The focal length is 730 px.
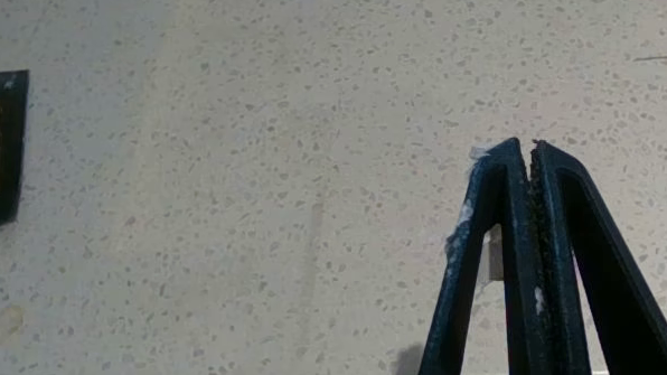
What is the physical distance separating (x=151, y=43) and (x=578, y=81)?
21.8 centimetres

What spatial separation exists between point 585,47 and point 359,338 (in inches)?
6.81

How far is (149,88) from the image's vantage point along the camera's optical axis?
0.379 meters

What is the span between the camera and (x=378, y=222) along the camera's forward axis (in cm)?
31.1

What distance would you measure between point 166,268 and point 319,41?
0.132 metres

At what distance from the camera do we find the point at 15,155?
14.87 inches

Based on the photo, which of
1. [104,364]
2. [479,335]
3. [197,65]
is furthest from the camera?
[197,65]

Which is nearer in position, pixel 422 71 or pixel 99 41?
pixel 422 71

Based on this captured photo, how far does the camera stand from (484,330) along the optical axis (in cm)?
27.7

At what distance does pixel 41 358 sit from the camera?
321 millimetres

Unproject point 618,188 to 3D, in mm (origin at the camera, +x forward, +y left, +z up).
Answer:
(291, -121, 0)

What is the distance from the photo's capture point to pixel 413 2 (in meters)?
0.367

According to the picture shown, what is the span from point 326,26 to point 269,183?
0.092 m

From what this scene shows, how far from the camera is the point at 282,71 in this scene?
363 millimetres

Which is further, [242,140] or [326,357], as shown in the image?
[242,140]

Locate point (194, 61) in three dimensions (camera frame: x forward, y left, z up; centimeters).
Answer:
(38.1, 6.8, 6.4)

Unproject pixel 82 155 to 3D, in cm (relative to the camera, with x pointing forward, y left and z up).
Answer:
(36.8, 11.7, 1.5)

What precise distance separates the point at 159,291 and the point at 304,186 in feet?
0.248

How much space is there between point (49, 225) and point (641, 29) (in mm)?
291

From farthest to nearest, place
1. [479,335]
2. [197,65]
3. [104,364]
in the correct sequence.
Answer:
1. [197,65]
2. [104,364]
3. [479,335]

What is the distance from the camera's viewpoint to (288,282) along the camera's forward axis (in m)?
0.309

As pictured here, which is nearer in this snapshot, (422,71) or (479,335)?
(479,335)

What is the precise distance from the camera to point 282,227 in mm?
321
